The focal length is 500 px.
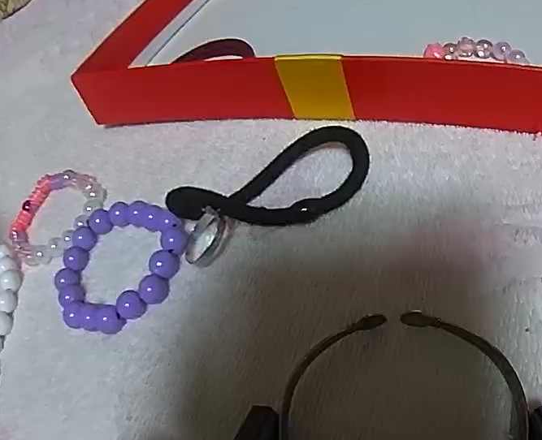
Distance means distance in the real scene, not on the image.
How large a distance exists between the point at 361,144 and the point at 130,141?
11.8 cm

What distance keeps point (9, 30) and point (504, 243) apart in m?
0.601

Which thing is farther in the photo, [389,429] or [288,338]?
[288,338]

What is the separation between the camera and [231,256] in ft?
0.537

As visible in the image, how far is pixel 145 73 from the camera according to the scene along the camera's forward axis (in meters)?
0.203

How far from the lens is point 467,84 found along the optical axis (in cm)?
15.3

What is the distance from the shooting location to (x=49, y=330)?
17.5cm

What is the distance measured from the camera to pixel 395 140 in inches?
6.84

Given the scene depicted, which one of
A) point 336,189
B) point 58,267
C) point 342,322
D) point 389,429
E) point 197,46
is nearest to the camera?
point 389,429

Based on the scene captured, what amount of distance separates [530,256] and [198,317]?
10.2 cm

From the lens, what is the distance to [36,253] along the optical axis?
0.205 meters

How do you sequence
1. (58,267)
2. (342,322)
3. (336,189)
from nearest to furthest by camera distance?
(342,322) → (336,189) → (58,267)

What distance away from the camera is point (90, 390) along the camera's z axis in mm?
152

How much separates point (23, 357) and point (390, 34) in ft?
0.681

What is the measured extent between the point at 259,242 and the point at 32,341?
3.92 inches

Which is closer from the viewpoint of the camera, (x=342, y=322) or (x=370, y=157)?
(x=342, y=322)

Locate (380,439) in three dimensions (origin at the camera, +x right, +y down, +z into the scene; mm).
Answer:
(25, 54, 112)

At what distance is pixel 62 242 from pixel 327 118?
0.121m

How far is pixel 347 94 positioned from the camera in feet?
0.579

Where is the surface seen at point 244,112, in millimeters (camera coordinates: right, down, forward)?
(-12, -44, 204)

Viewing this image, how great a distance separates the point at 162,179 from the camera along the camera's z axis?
202mm

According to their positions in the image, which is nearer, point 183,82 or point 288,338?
point 288,338

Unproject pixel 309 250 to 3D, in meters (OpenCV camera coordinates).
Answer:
(0.012, 0.009, 0.155)
